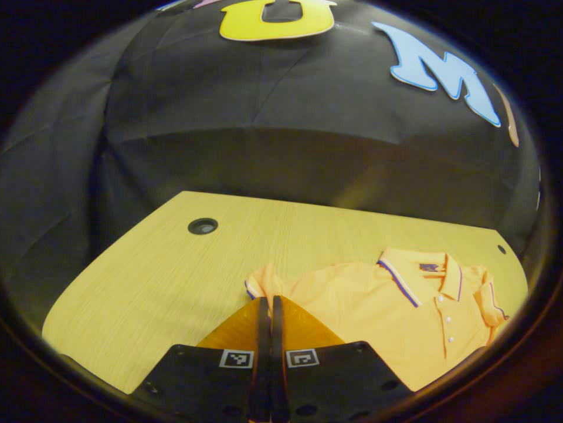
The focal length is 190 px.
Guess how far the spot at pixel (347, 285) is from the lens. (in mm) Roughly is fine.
Roughly 211 mm
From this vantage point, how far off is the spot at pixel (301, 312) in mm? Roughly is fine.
Roughly 109 mm
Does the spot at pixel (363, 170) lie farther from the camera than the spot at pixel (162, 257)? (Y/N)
Y
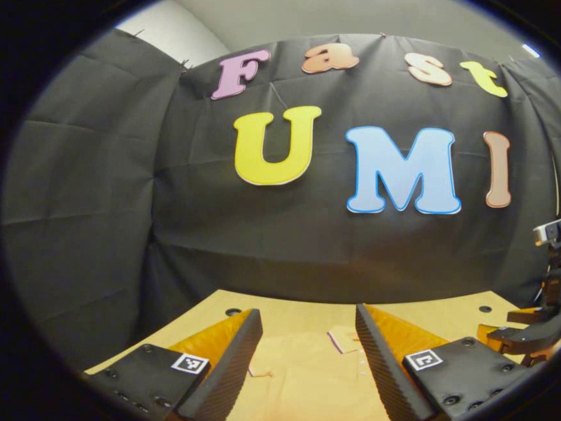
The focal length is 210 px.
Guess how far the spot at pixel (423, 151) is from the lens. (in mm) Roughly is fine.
Roughly 567 mm
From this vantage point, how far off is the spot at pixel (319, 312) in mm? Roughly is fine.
Roughly 598 mm
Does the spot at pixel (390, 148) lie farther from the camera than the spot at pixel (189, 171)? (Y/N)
N
